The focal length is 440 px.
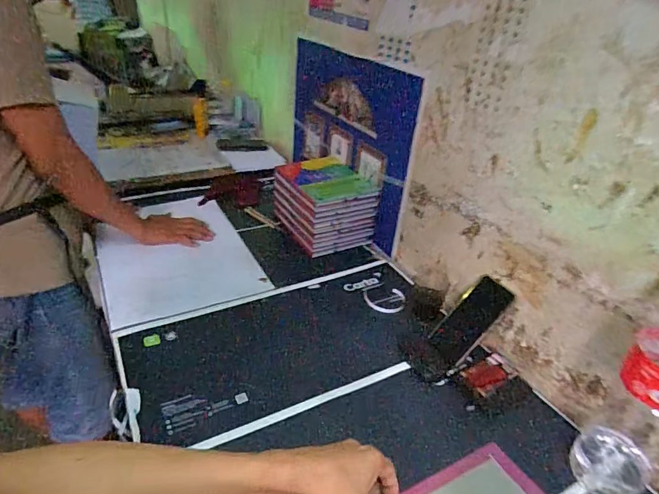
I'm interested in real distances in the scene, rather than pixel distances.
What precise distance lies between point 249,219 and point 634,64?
0.891 m

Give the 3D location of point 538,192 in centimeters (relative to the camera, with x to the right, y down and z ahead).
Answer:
(33.0, -8.6, 69.9)

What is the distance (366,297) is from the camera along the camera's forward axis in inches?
36.57

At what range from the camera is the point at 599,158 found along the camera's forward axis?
0.609 meters

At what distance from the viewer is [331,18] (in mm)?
1129

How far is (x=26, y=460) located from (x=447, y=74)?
814 millimetres

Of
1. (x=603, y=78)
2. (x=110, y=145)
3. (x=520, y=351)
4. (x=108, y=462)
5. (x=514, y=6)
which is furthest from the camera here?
(x=110, y=145)

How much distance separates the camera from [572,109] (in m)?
0.636

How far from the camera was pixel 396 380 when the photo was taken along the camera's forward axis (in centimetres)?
74.3

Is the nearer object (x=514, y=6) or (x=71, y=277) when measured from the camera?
(x=514, y=6)

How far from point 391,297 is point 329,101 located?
1.932ft

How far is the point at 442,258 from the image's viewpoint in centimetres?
90.8

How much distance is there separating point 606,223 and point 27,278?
1.059 meters

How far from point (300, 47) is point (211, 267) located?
2.374 ft

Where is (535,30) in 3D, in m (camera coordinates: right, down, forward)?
(0.312, -0.327, 0.670)

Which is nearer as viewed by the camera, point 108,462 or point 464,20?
point 108,462

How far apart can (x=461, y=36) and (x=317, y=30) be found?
0.520m

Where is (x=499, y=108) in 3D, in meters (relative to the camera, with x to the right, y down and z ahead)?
(0.286, -0.233, 0.743)

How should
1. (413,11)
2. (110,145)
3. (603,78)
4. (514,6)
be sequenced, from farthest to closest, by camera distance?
(110,145) > (413,11) > (514,6) > (603,78)

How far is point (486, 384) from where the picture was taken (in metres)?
0.719

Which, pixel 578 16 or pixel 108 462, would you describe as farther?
pixel 578 16

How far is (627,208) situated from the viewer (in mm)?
595

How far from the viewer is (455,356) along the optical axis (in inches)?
30.37
